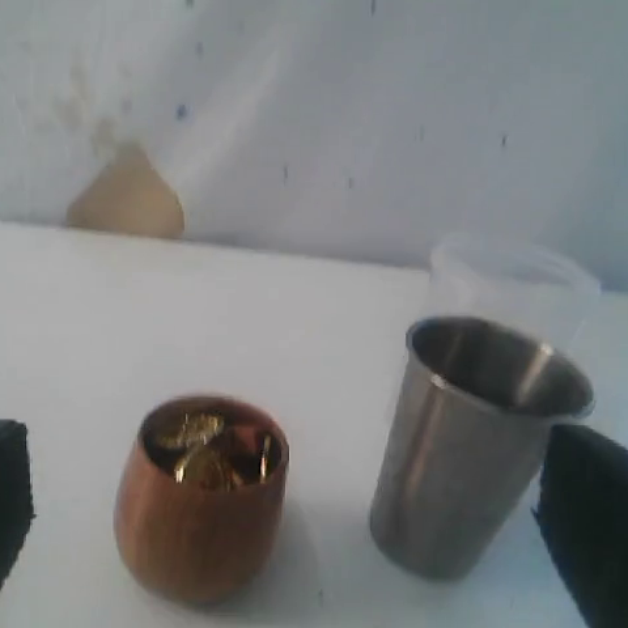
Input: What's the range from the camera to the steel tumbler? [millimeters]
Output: 281 mm.
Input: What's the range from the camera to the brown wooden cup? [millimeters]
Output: 251 mm.
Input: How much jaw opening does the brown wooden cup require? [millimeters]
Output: 70 mm.
